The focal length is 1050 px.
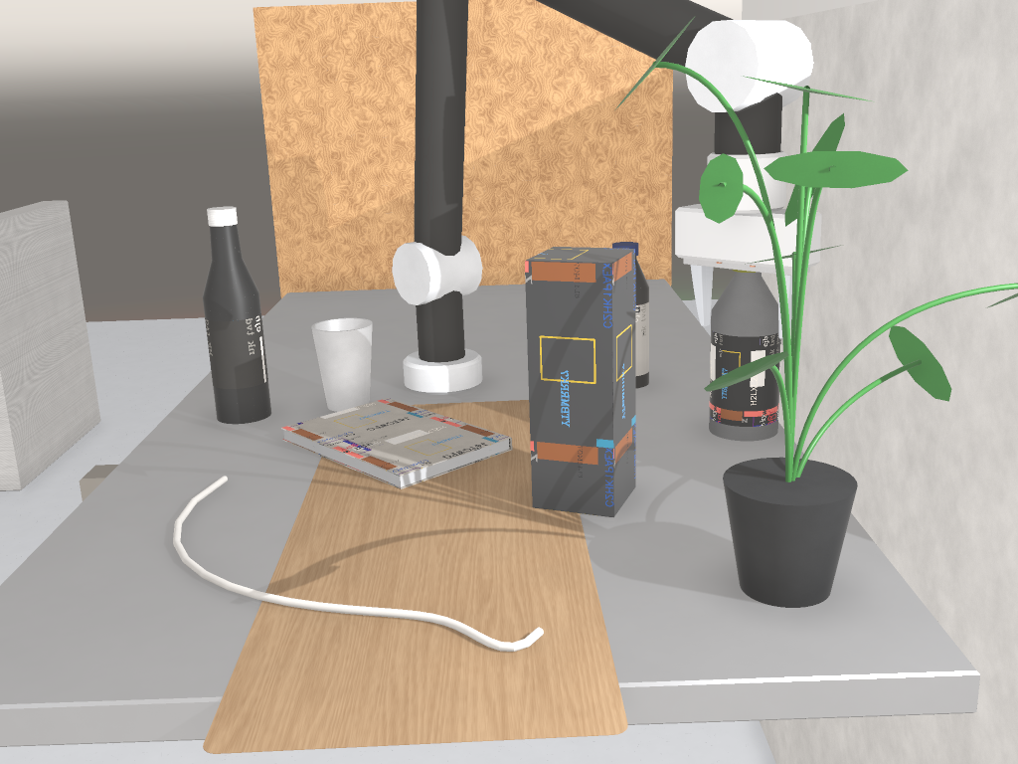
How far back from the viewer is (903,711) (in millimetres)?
644

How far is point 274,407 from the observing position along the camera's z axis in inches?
47.56

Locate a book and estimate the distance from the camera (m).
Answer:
(397, 442), 1.035 m

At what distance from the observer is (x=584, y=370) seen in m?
0.848

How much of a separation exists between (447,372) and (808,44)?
546mm

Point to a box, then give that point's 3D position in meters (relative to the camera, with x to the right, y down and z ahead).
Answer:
[582, 378], at (0.059, -0.003, 0.851)

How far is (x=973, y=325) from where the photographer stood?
0.985m

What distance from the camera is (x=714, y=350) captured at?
3.419 feet

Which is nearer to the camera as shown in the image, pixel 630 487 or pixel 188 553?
pixel 188 553

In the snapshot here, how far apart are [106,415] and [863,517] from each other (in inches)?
127.51

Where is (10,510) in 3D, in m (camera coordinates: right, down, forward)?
(-1.444, 0.373, 3.054)

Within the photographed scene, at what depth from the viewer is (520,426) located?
1.111m

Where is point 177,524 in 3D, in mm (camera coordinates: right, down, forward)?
(-276, 119, 879)

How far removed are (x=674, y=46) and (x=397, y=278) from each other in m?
0.465

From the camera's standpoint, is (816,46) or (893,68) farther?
(816,46)

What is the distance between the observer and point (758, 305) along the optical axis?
1012mm

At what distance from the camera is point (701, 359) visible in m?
1.340

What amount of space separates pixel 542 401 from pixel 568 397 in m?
0.023

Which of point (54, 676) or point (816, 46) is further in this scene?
point (816, 46)
